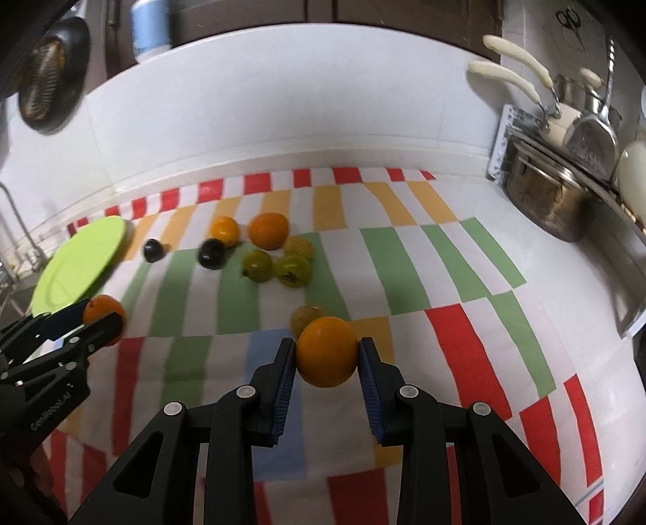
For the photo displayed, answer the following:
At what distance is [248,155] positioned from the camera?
12.96 inches

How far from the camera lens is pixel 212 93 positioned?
249 mm

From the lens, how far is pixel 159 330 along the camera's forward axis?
17.8cm

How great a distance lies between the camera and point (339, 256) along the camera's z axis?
0.785 ft

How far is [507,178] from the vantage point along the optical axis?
0.356m

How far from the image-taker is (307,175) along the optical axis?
13.59 inches

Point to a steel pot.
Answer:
(553,202)

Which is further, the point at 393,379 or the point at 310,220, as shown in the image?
the point at 310,220

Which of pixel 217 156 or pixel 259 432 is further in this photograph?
pixel 217 156

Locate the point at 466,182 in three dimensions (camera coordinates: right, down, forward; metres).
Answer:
(0.247, -0.168, 0.368)

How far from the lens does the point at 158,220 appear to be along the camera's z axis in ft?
0.987

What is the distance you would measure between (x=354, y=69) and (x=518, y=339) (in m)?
0.384

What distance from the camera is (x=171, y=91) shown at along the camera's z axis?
226mm

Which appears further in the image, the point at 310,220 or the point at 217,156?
the point at 217,156

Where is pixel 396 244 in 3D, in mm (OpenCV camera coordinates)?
(72, -35, 251)

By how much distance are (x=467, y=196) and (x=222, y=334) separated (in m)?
0.379

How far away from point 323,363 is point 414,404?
0.047m

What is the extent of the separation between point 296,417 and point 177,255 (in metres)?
0.217
